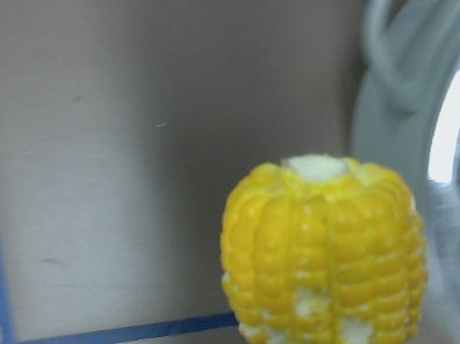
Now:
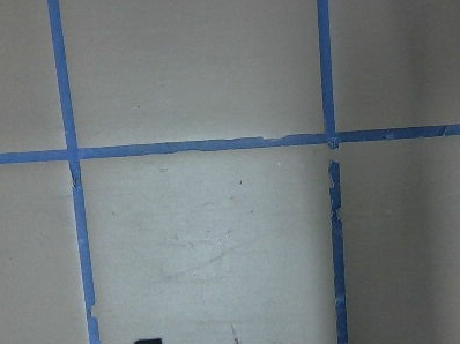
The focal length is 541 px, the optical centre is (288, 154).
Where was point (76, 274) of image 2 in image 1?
out of view
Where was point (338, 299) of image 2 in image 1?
out of view
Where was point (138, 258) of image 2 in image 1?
out of view
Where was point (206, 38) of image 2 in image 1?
out of view
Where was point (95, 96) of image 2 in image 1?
out of view
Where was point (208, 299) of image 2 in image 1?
out of view
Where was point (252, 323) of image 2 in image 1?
out of view
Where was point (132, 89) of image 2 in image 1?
out of view
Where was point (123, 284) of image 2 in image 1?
out of view
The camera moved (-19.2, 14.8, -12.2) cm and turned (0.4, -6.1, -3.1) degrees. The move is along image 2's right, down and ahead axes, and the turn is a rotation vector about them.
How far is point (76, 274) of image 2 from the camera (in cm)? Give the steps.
Match in image 1: out of view, so can't triangulate
Depth by eye ≈ 50.4 cm
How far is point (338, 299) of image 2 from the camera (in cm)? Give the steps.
Match in image 1: out of view, so can't triangulate
Depth by eye ≈ 50.6 cm
